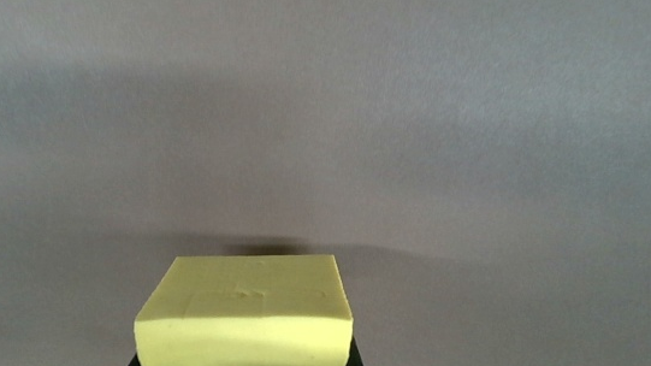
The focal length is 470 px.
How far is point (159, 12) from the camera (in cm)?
19.5
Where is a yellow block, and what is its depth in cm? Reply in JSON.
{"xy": [243, 338], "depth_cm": 12.7}
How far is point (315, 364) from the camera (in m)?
0.129
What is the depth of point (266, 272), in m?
0.166
